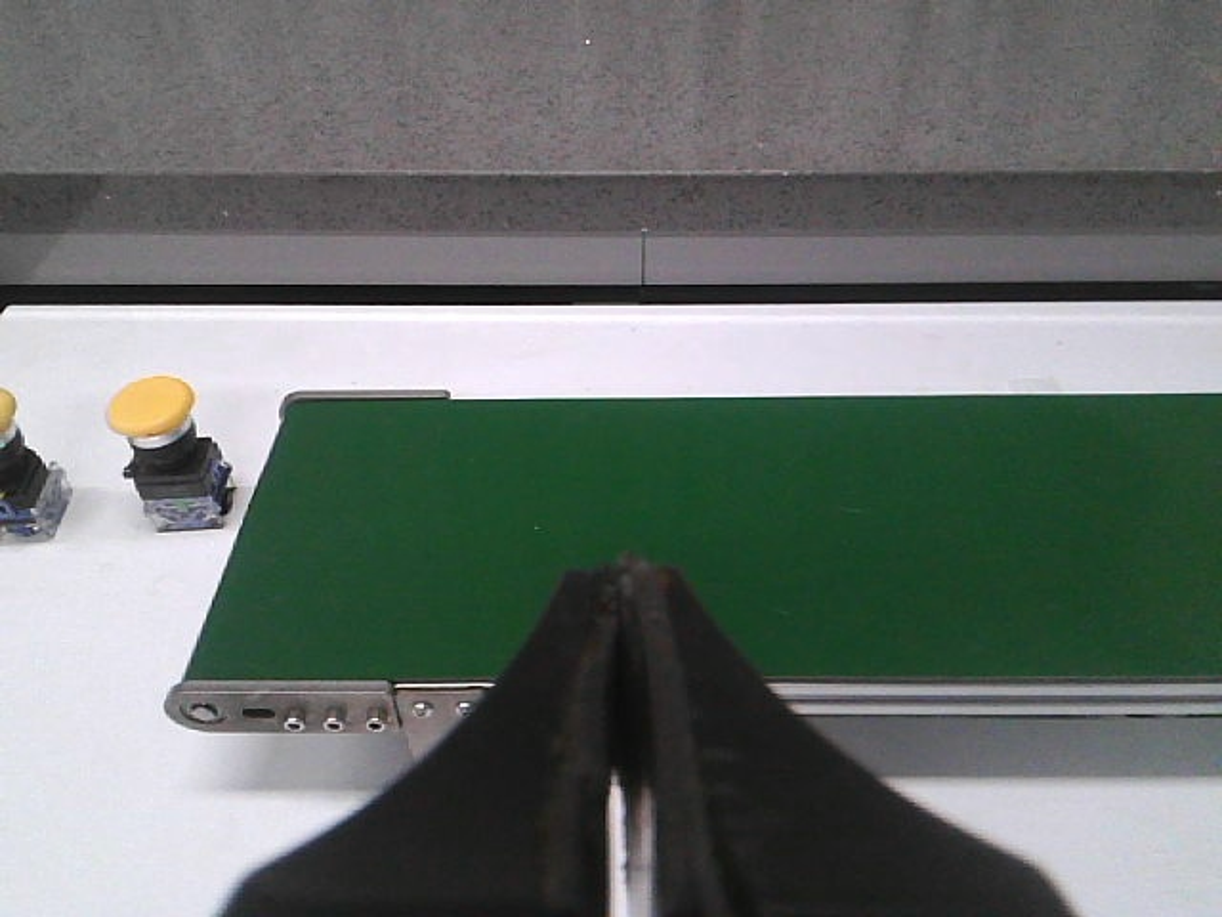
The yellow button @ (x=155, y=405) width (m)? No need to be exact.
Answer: 0.04 m
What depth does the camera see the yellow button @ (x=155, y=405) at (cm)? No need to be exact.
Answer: 43 cm
